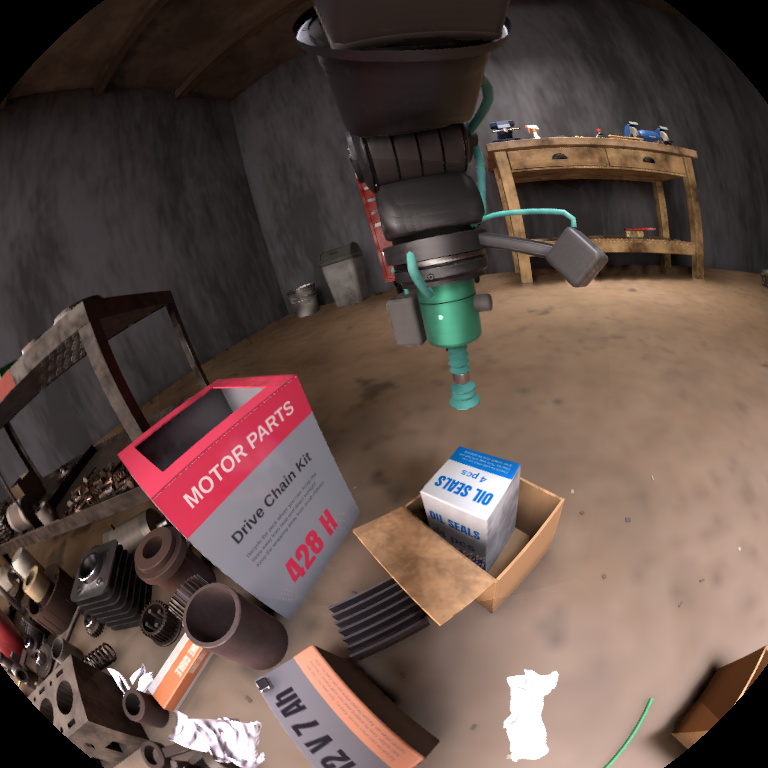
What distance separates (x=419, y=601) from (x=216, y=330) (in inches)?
97.57

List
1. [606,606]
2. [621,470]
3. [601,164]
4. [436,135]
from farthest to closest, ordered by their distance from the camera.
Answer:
[601,164] > [621,470] > [606,606] > [436,135]

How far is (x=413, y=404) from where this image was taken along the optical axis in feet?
2.164

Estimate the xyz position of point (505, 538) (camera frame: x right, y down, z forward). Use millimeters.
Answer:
(143, 181, 282)

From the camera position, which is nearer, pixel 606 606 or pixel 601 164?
pixel 606 606

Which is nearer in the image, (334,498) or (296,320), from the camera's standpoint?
(334,498)

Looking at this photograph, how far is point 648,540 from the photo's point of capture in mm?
207

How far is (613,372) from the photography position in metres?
0.528

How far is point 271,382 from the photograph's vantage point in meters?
0.310

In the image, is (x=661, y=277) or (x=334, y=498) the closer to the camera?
(x=334, y=498)

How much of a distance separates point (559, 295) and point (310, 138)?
2.482m

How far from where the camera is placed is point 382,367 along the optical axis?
35.63 inches

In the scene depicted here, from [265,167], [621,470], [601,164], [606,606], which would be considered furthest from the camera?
[265,167]

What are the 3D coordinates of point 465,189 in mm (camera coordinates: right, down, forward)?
(46, -111, 132)

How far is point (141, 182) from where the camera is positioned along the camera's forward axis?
124.0 cm

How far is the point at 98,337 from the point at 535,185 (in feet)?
8.186

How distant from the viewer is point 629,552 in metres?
0.210

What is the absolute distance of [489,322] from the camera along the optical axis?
103.5 cm

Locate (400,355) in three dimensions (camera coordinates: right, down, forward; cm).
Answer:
(5.5, -9.6, 95.8)

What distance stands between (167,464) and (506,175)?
189.8 cm

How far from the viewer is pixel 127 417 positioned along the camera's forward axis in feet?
1.018

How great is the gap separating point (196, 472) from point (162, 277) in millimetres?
2230

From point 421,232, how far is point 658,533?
1.413ft
